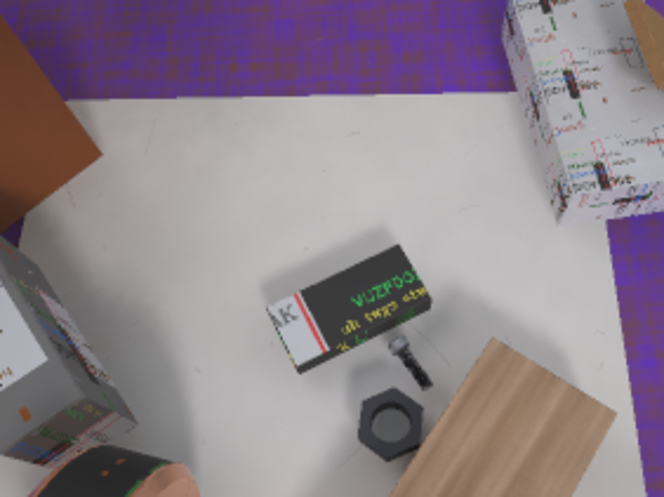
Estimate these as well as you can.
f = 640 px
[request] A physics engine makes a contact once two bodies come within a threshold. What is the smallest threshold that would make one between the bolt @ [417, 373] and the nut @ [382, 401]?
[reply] 0.3 in
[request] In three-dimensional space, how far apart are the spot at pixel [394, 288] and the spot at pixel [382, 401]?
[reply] 2.0 in
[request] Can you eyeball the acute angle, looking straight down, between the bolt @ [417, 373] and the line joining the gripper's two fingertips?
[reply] 58°
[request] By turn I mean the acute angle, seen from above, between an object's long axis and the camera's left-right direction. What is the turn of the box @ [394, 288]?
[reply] 26°
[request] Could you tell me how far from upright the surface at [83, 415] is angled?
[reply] 1°
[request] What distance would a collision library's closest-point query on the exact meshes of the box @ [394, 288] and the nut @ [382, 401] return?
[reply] 1.0 in
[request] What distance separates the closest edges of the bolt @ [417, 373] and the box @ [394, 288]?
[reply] 0.3 in
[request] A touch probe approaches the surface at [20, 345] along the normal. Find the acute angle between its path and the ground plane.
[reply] 90°
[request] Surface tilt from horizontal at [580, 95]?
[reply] 0°
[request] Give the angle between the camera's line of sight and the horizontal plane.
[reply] 63°
